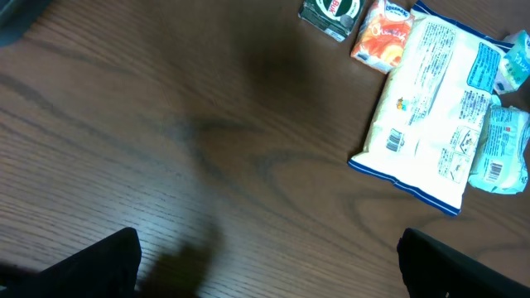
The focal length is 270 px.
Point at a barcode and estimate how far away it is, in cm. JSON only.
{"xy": [394, 139], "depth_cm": 29.5}
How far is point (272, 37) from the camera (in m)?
0.300
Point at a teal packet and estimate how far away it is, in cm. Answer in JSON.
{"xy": [499, 170], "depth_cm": 30.7}
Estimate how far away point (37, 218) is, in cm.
23.4
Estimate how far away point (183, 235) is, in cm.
26.4
